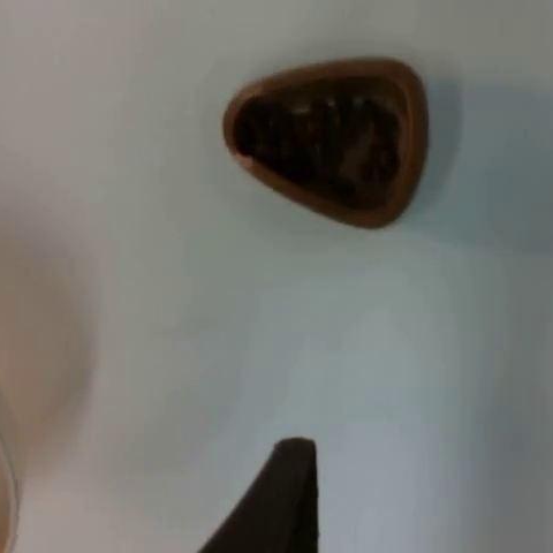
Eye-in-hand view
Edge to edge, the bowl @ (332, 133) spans 9.4 centimetres.
